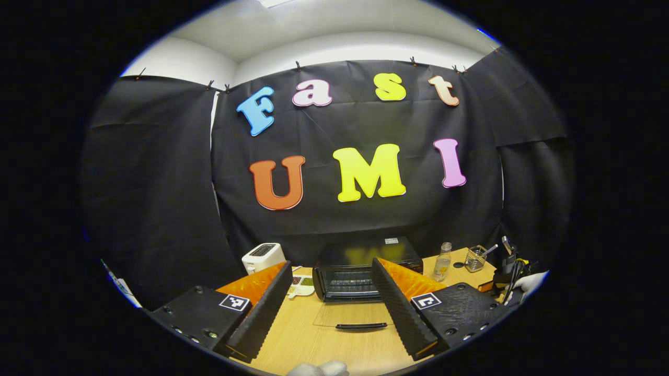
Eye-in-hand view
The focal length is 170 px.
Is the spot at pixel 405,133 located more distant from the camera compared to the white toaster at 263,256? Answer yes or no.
Yes.
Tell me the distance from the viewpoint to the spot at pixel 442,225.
About 68.5 cm.
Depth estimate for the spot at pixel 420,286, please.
About 8.3 cm.
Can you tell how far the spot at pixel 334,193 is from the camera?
About 76.2 cm.
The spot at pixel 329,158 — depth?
About 76.7 cm.
